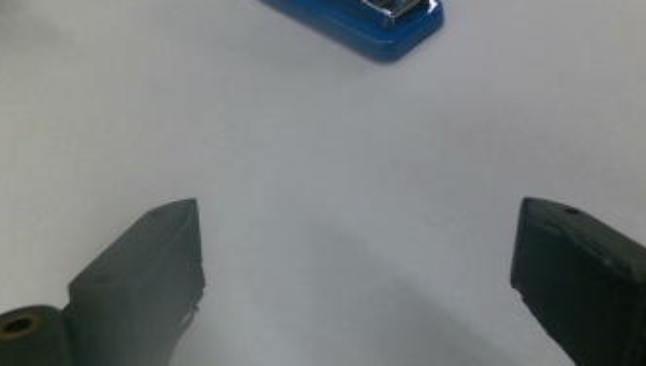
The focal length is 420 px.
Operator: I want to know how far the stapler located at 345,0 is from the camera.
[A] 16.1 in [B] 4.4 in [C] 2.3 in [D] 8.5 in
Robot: [D]
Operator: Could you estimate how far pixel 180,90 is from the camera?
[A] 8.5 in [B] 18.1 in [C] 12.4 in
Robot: [A]
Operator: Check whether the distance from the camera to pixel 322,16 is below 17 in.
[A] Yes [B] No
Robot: [A]
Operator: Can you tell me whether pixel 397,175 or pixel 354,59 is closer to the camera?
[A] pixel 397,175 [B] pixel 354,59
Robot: [A]
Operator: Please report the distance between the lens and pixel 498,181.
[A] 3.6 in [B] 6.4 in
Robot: [B]
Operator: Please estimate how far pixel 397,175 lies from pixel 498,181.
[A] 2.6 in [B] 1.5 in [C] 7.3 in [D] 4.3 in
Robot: [B]
